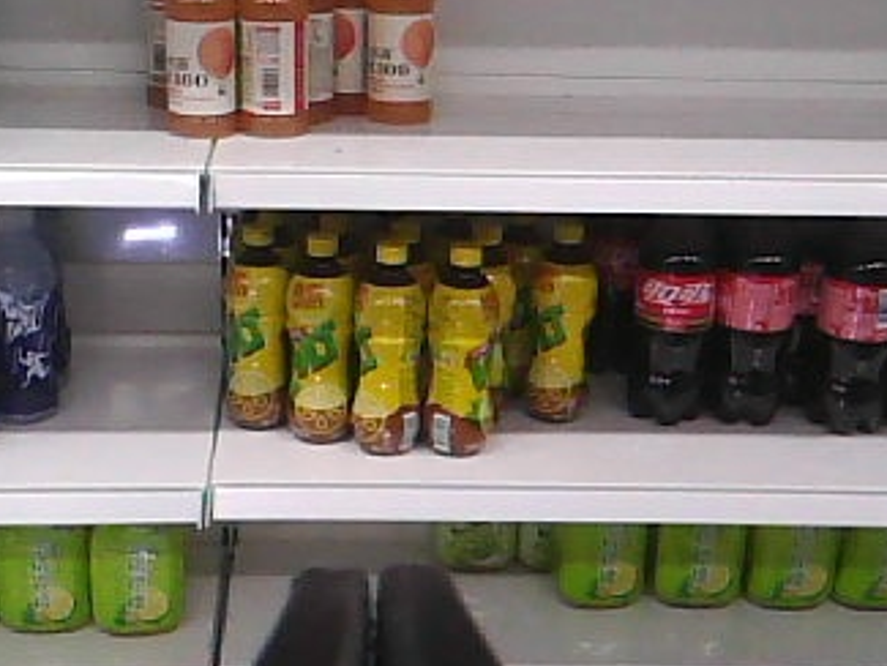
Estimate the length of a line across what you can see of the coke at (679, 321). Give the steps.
Physical size ≈ 7.7 cm
Opposite edges: (635, 318), (714, 324)
Apparent size = √((714 - 635)² + (324 - 318)²) = 79 px
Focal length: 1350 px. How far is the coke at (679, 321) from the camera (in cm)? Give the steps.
Depth = focal length × physical size / apparent size = 1350 × 7.7 / 79 = 131.6 cm
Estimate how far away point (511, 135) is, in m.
1.254
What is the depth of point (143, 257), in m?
1.510
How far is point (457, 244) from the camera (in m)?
1.231
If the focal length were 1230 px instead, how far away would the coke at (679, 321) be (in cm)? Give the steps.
Depth = focal length × physical size / apparent size = 1230 × 7.7 / 79 = 119.9 cm
